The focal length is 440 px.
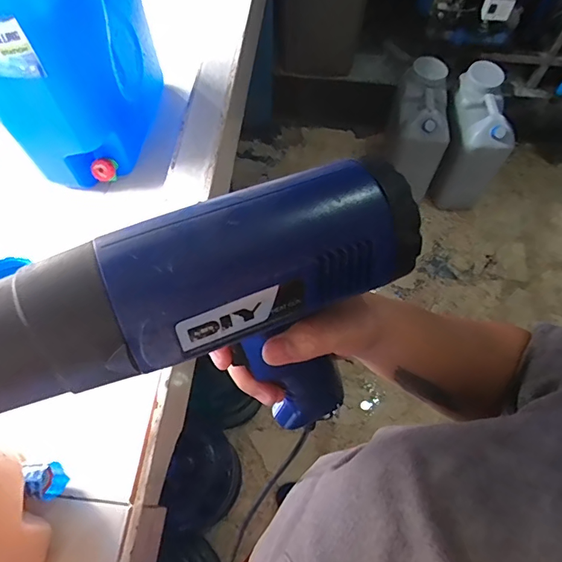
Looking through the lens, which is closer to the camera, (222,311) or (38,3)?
(222,311)

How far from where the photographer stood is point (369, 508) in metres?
0.27

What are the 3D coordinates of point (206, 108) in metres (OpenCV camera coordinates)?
(-0.139, -0.322, 0.828)

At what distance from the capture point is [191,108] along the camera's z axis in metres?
0.83

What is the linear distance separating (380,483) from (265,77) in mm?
1665

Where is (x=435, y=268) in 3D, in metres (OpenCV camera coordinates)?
(0.557, -0.047, 1.604)

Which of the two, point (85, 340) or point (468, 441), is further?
point (468, 441)

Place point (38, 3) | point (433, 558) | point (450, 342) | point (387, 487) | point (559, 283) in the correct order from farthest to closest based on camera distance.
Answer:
1. point (559, 283)
2. point (38, 3)
3. point (450, 342)
4. point (387, 487)
5. point (433, 558)

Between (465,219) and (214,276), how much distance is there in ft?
5.65

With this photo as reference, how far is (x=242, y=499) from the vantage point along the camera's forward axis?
1.26m

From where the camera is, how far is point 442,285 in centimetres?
157.4

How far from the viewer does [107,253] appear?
0.611 feet

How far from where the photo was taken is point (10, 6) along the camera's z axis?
520 mm

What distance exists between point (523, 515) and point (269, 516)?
1.19 metres

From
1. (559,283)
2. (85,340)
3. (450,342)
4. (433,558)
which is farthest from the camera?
(559,283)

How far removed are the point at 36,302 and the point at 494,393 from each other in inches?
13.43

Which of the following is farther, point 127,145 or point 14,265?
point 127,145

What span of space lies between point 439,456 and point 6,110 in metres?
0.73

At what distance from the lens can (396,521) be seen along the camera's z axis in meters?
0.25

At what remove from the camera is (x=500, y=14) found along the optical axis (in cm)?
155.8

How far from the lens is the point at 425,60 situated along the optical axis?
1500mm

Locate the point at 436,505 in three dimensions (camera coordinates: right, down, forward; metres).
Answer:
(0.084, 0.121, 0.239)

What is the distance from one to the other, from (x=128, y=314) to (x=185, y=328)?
0.02m
